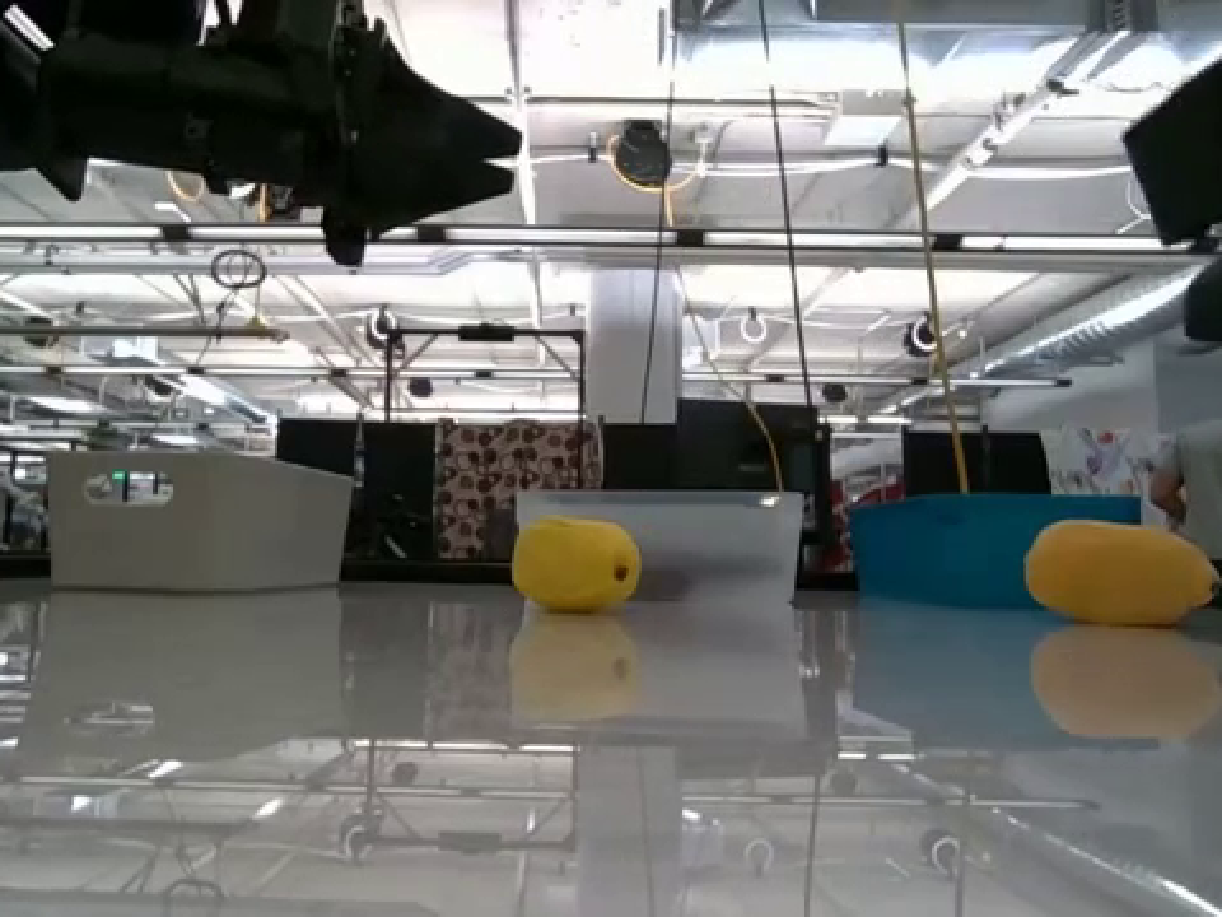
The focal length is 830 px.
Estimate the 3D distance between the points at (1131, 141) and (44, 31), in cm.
43.7
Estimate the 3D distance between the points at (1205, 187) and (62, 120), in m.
0.41
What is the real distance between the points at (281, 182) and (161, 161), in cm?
5.4
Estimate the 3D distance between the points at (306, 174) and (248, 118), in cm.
3.3
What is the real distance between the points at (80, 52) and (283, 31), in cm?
12.2
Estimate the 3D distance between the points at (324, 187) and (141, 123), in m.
0.10
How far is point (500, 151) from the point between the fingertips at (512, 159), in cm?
2.1
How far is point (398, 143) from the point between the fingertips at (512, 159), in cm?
6.8
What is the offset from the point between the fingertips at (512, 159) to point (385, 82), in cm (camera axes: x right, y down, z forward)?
-5.5, -2.0, -3.9
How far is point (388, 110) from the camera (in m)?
0.37
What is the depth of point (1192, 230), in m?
0.21
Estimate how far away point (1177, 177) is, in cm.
19.8
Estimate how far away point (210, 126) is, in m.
0.36
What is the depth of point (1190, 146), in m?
0.19
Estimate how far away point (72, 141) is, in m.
0.37
